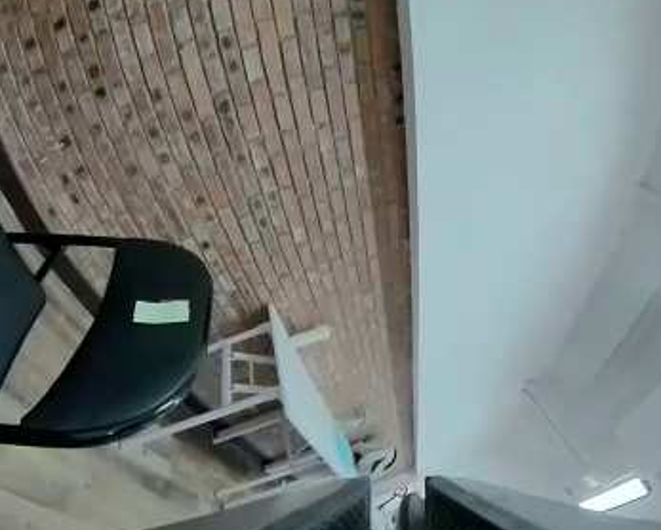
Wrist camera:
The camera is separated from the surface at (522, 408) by 247 centimeters.
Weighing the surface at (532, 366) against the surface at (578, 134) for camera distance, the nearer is the surface at (578, 134).
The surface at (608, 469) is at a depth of 136 centimeters.
